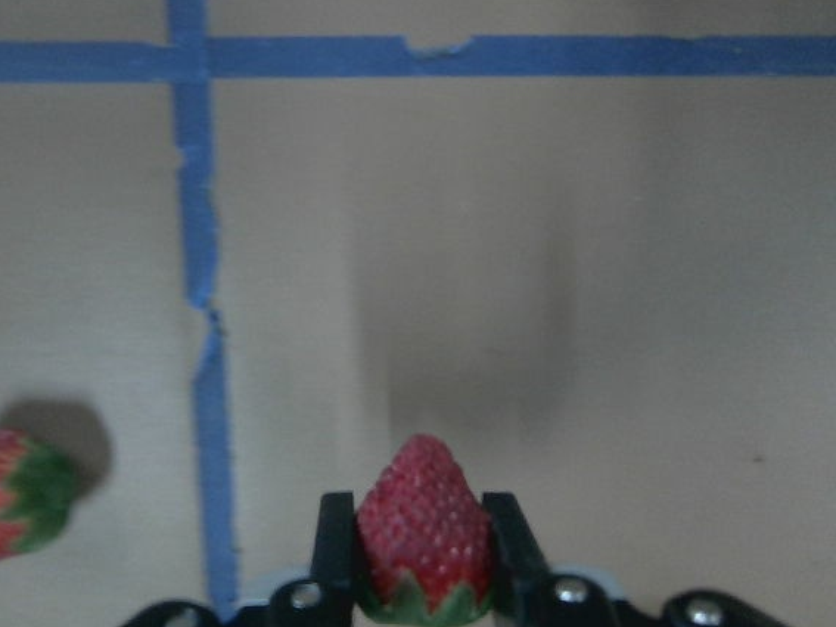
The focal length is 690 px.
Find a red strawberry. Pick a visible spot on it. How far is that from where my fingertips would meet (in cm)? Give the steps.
Where the fingertips would meet: at (418, 536), depth ≈ 16.0 cm
Red strawberry: at (420, 520), depth ≈ 13.3 cm
Forward = object depth - fingertip depth = 13.3 - 16.0 = -2.7 cm
Right of the fingertips ≈ -0.2 cm
Down from the fingertips ≈ -1.3 cm
Total distance = √(forward² + right² + down²) = √((-2.7)² + (-0.2)² + (-1.3)²) = 3.0 cm
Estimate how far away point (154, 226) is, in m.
0.179
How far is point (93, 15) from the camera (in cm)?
17.0
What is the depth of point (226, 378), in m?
0.186
